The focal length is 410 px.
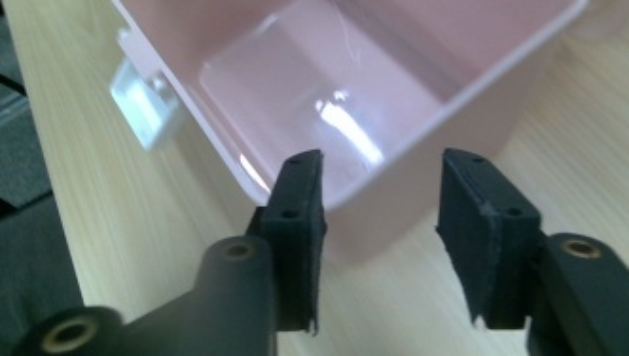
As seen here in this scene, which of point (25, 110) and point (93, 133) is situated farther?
point (25, 110)

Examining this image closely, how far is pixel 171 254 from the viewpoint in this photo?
0.283 metres

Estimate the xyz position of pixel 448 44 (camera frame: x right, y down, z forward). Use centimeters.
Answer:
(9.4, -9.4, 27.8)

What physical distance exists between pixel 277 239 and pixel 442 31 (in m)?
0.246

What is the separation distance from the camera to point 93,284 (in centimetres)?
28.8

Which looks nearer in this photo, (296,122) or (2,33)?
(296,122)

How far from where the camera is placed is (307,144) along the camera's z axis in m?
0.288

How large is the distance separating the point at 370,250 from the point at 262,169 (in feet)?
0.321

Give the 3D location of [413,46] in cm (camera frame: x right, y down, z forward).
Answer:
(7.4, -9.8, 29.8)

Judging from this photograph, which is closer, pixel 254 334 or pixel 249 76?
pixel 254 334

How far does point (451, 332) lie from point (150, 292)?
0.618 feet

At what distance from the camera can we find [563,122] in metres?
0.256

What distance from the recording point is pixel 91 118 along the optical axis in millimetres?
345

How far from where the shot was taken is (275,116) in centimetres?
30.1

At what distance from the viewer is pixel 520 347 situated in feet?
0.714

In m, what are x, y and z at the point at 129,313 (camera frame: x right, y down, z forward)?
(-0.117, 0.086, 0.275)

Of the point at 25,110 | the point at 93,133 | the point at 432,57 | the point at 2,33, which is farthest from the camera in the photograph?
the point at 2,33

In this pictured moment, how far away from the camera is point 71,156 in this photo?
1.098 ft

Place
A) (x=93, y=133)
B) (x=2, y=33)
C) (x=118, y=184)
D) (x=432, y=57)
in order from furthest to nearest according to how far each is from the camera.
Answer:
1. (x=2, y=33)
2. (x=93, y=133)
3. (x=118, y=184)
4. (x=432, y=57)

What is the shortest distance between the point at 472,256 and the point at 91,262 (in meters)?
0.284

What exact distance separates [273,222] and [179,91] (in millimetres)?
108

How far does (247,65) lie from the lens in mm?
324

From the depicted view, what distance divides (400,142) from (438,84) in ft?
0.173
